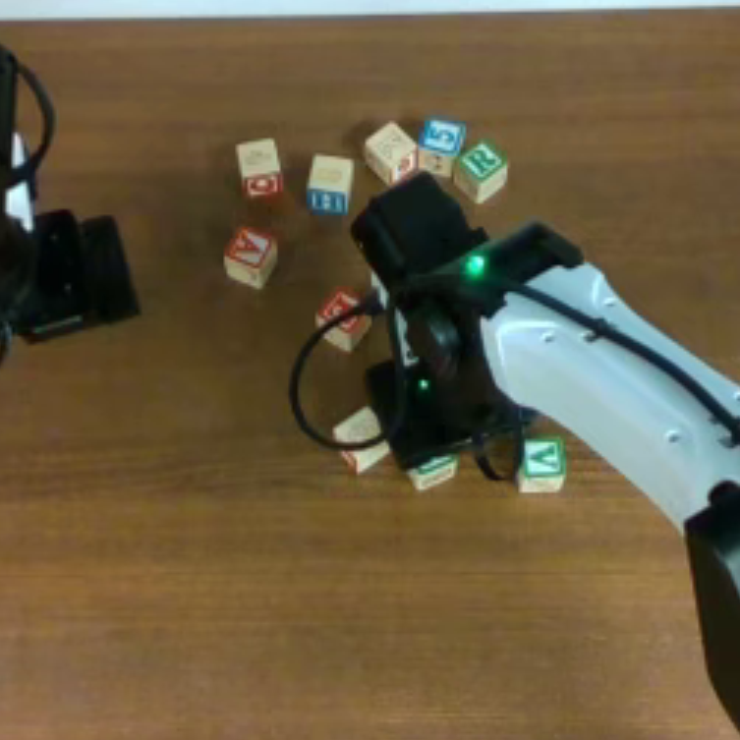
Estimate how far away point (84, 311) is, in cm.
76.9
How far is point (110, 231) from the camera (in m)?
0.807
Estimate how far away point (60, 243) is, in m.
0.778
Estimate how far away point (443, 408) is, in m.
0.803
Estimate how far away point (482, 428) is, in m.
0.842
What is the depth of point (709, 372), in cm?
57.7
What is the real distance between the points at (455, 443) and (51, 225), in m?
0.276
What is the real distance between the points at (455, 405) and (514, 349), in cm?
15.3
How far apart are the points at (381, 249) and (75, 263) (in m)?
0.177
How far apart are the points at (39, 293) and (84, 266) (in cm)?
3.0
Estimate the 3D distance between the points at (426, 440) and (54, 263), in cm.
24.7
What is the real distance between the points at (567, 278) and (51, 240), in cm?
30.9
